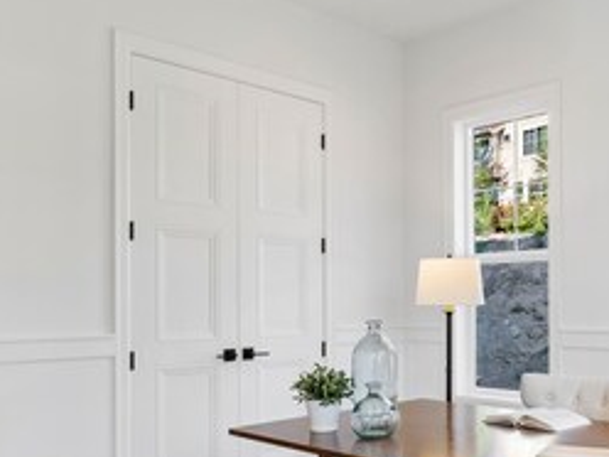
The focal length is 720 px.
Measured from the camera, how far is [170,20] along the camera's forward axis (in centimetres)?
384

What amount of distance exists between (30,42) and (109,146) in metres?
0.51

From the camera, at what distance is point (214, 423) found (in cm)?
376

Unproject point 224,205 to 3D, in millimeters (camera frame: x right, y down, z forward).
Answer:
(-387, -105, 3942)

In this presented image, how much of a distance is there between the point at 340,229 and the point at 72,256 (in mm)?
1614

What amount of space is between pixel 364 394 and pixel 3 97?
1996 mm

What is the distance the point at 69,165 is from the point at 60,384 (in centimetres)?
96

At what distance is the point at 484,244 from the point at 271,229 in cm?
129

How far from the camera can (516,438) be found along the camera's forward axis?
2.16 metres

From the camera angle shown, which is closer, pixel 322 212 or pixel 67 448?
pixel 67 448

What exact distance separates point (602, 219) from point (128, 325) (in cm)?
239

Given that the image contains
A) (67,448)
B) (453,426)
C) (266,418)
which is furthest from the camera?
(266,418)

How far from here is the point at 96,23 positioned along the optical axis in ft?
11.8

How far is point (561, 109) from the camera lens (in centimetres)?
378

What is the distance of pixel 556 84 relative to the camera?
3.82 m

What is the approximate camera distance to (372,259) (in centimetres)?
457

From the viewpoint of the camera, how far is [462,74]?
4.42 meters

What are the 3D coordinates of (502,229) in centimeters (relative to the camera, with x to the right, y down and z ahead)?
(120, 1, 419)

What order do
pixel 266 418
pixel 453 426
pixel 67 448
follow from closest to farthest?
pixel 453 426 → pixel 67 448 → pixel 266 418

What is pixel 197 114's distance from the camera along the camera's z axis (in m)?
3.89

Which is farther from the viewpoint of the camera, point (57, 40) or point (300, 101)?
point (300, 101)

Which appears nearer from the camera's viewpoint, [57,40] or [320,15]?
[57,40]

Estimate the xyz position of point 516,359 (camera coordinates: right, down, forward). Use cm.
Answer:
(125, 77, 401)
